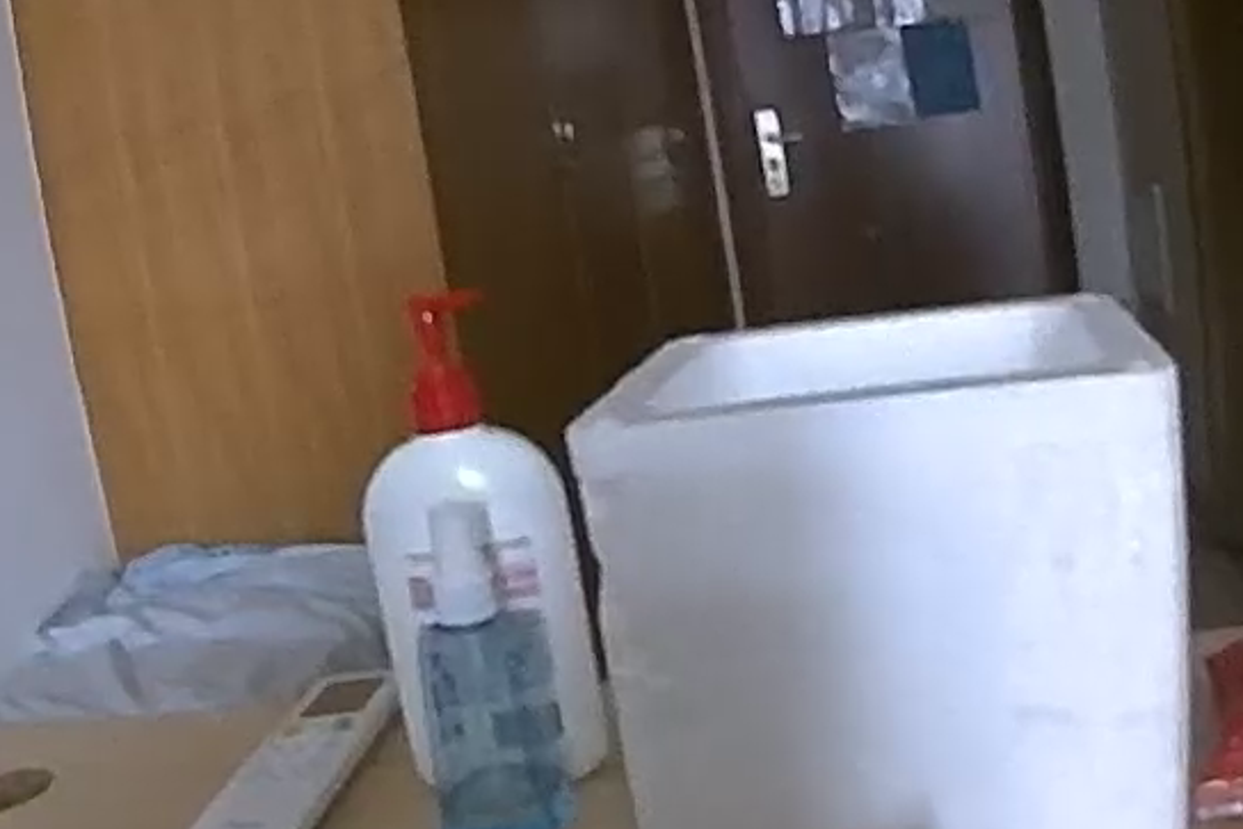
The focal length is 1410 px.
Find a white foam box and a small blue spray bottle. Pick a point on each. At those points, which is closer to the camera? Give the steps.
White foam box: at (887, 556), depth: about 38.5 cm
Small blue spray bottle: at (494, 709), depth: about 50.1 cm
Comparison: 38.5 < 50.1
Closer to the camera: white foam box
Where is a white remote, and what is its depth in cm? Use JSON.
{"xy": [266, 814], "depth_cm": 54.1}
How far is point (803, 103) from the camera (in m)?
3.923
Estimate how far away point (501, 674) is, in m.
0.499
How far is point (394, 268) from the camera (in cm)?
179.0
